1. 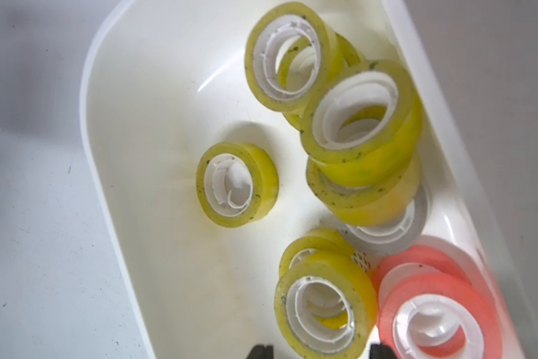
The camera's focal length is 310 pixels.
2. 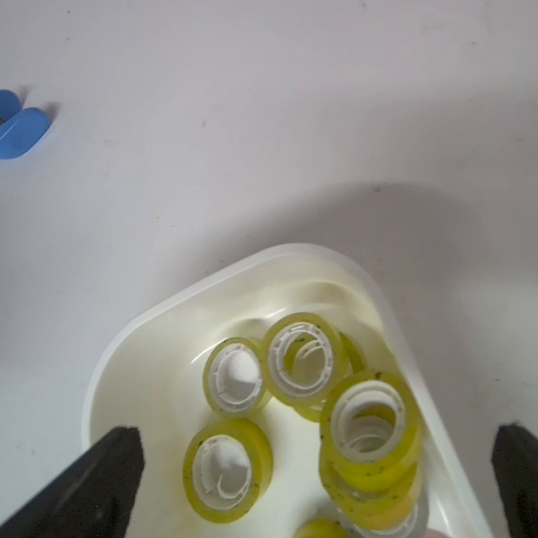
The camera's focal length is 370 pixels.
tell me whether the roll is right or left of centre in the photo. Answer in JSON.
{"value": "right"}
